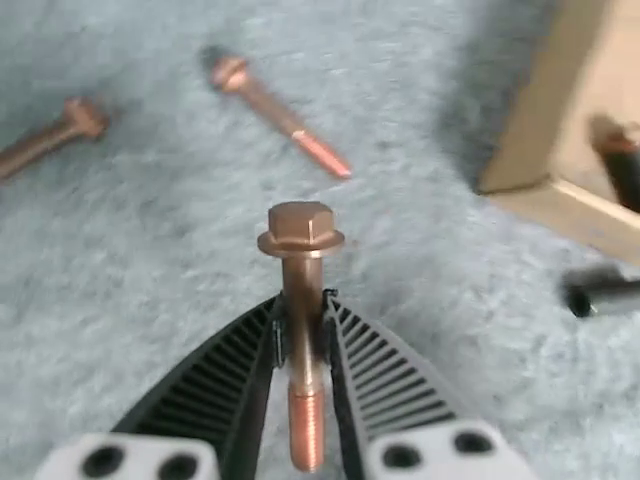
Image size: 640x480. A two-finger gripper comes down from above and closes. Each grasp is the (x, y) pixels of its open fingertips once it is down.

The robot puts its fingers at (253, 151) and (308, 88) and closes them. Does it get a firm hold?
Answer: Yes

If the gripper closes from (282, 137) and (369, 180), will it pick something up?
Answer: No

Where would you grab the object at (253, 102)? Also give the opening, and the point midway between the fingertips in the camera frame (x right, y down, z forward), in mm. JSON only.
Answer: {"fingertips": [[263, 148], [306, 99]], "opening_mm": 31, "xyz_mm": [-16, -53, 209]}

